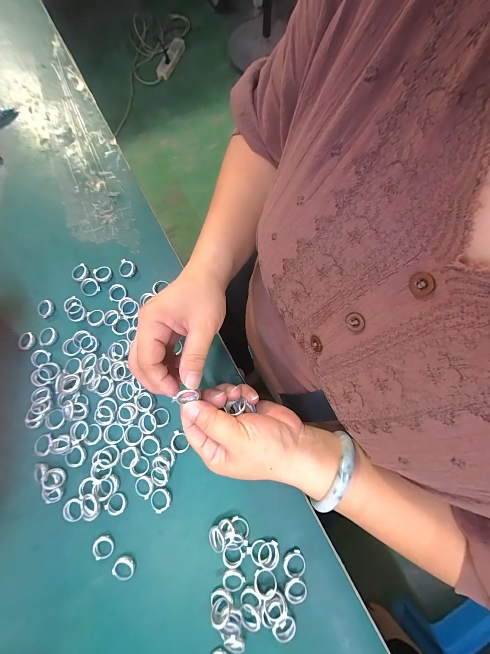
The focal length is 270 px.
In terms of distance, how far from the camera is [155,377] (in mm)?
213

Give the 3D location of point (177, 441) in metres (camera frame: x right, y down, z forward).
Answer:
(-0.073, 0.123, 0.287)

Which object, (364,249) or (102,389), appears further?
(102,389)

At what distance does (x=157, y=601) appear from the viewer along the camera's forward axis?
0.858 feet

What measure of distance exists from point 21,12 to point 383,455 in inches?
29.16

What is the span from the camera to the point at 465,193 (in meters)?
0.125

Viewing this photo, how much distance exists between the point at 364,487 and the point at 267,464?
8.2cm

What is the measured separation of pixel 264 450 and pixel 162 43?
1.926 m

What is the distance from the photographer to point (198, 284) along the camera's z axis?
0.226 meters

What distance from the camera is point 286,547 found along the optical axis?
0.265 m

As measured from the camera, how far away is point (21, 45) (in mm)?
393

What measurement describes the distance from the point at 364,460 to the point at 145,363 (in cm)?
19.7

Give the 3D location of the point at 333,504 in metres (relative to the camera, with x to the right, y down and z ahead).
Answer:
(0.070, 0.140, 0.209)

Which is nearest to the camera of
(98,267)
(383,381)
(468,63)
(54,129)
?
(468,63)

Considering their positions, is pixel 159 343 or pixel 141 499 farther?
pixel 141 499

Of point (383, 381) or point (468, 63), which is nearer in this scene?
point (468, 63)

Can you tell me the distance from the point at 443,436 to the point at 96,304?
0.348 metres

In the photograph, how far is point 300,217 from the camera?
18.9 centimetres

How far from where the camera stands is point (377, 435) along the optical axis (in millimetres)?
183

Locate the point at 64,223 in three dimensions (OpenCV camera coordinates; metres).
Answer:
(-0.233, -0.133, 0.343)

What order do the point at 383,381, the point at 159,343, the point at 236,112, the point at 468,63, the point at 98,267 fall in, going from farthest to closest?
the point at 98,267 → the point at 236,112 → the point at 159,343 → the point at 383,381 → the point at 468,63

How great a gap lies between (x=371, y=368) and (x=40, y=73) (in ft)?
1.926

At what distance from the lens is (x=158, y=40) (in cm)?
133.0
